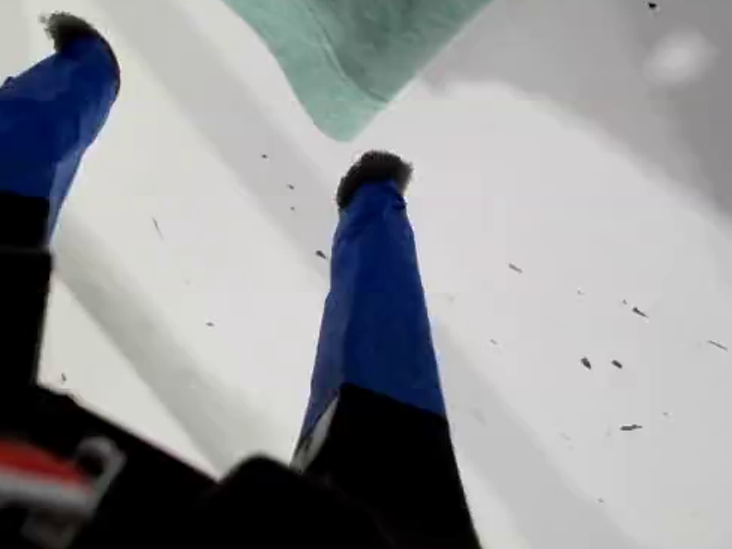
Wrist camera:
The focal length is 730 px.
The range from the camera to point (698, 78) is seventeen centimetres.
The straight-line distance between point (698, 78) and point (8, 66) is twenty-seven centimetres.
From the lens, point (137, 128) is about twenty-nine centimetres away.
The z-distance from the camera to point (8, 66) is thirty-one centimetres.
Of point (281, 285) and point (534, 362), the shallower in depth is point (534, 362).
Along the camera's viewing axis, point (710, 284) is twenty centimetres out.
The estimated distance from point (281, 285) to point (710, 284) is sixteen centimetres.
